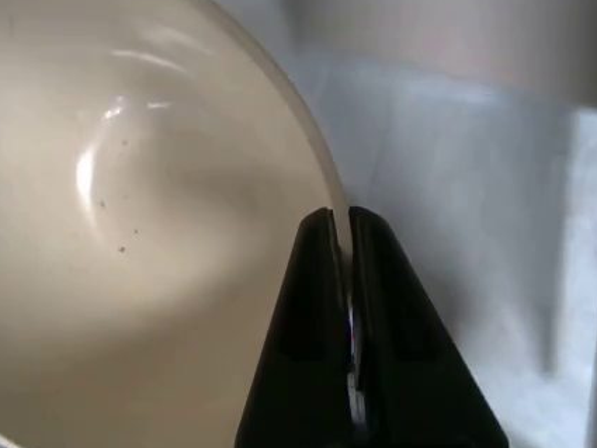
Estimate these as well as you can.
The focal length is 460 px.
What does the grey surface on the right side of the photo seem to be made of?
Metal, perhaps stainless steel
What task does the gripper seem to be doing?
It seems to be gripping the rim of a bowl, perhaps to pick it up or set it down.
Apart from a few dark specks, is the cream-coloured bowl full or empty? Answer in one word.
Empty
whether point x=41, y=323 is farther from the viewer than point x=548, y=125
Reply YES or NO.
NO
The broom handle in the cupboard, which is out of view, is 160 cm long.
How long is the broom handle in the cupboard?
The broom handle is 160 cm long.
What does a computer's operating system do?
It manages the computer's hardware and lets other programs run on it.
